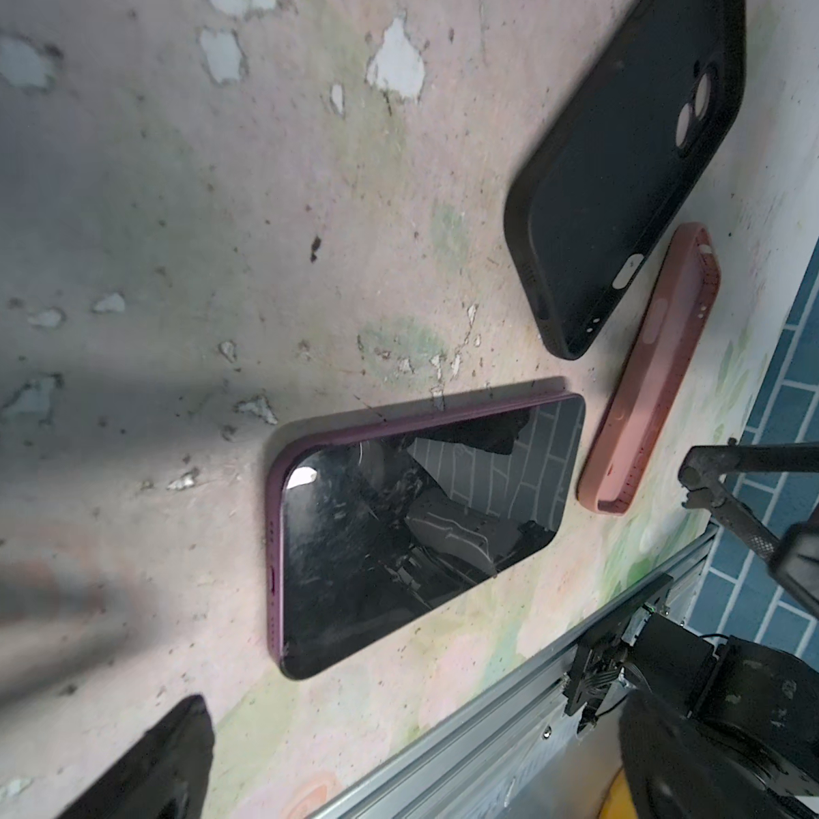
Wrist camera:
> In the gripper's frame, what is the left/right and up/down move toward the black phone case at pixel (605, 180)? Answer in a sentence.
Aligning the claw with the black phone case at pixel (605, 180) in the tool frame takes 0.075 meters to the right and 0.094 meters up.
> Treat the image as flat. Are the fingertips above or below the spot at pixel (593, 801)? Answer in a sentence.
In the image, the fingertips are above the spot at pixel (593, 801).
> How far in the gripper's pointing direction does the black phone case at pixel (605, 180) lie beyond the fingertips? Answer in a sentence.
Ignoring sideways offset, the black phone case is ahead of the fingertips along the gripper's axis by 0.134 meters.
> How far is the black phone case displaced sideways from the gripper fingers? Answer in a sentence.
The lateral shift required before the jaws line up with the black phone case is 0.075 meters to the right.
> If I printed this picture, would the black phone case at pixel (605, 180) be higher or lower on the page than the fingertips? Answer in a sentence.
The black phone case at pixel (605, 180) is higher in the picture.
